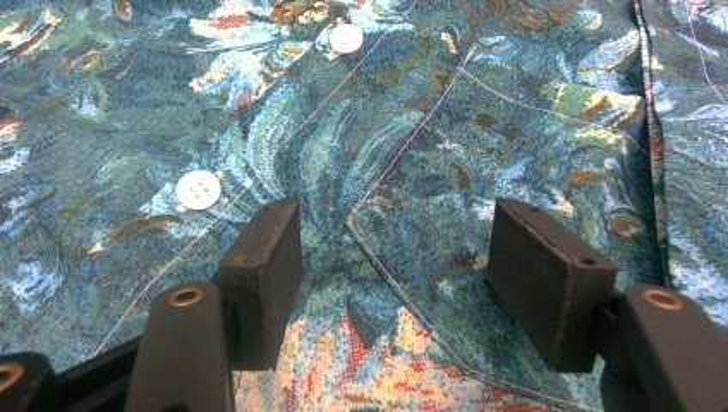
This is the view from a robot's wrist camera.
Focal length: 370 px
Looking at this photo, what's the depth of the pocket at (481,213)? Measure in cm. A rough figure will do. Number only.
9
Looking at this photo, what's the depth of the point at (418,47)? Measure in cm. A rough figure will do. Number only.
11
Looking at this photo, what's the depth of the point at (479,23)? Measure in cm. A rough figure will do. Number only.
11
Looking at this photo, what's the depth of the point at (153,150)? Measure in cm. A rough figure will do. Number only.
10
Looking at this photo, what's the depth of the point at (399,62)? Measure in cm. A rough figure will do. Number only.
11
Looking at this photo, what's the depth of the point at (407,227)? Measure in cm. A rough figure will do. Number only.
9
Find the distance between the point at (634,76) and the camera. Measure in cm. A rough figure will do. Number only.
10
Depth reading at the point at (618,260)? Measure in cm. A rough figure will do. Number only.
8
